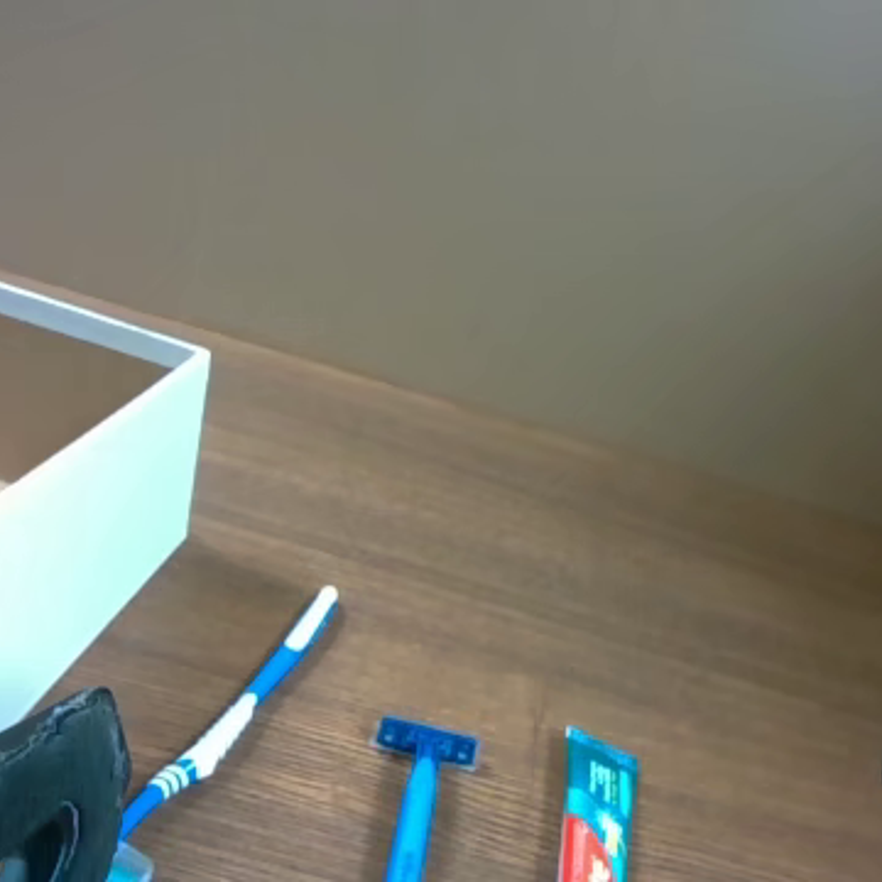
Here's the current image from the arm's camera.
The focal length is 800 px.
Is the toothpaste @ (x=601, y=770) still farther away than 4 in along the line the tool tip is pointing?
Yes
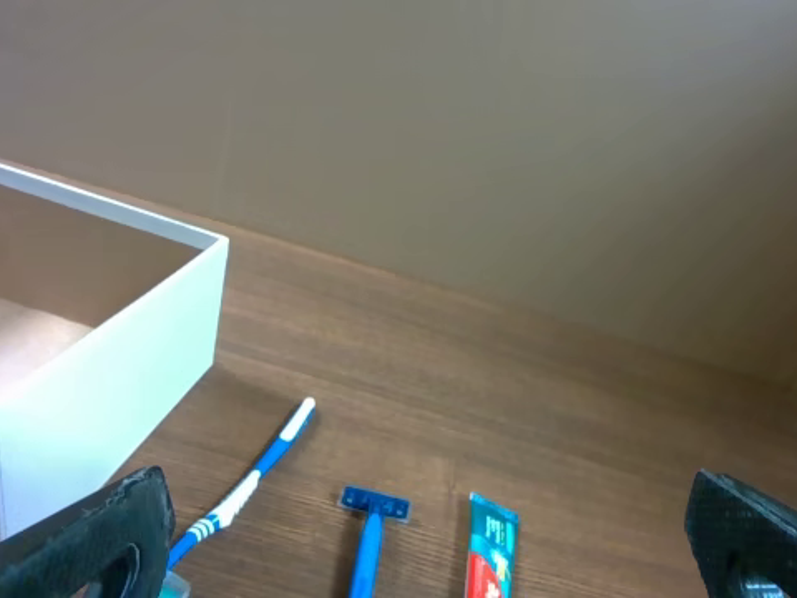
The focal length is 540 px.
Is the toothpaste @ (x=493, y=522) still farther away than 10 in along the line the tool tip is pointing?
No
